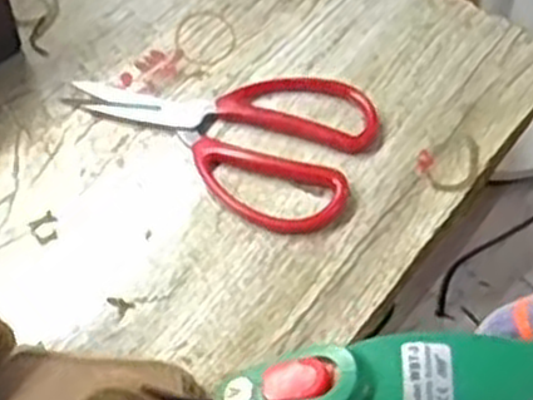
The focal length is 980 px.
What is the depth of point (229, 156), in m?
0.595
